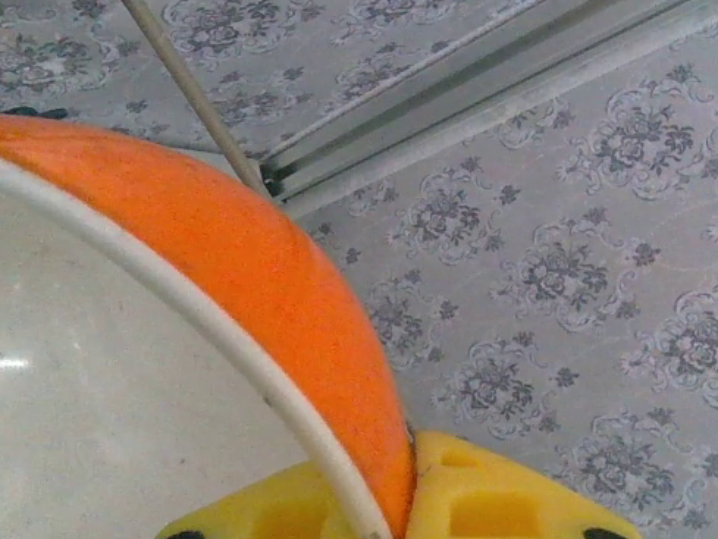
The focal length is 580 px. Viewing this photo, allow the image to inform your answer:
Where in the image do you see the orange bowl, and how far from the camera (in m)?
(253, 265), 0.065 m

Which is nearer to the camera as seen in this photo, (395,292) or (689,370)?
(689,370)

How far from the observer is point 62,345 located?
12.2cm

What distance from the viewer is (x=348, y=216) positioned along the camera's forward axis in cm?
42.8

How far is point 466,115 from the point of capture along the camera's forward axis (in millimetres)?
349

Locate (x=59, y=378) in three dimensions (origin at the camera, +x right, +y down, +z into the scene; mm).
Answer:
(-63, 23, 124)

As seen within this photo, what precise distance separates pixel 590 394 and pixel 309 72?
0.807 feet

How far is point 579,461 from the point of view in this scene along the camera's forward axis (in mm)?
334

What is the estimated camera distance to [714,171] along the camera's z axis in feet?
0.93

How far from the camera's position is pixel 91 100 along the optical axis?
296mm

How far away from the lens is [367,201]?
417mm

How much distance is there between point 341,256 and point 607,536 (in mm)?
378

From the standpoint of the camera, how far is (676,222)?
0.29 metres

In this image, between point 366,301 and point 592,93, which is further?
point 366,301

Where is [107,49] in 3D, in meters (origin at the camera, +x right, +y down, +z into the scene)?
(-0.113, -0.099, 0.259)

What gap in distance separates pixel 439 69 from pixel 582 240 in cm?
13.0

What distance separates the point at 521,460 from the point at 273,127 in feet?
0.88

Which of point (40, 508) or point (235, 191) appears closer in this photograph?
point (235, 191)
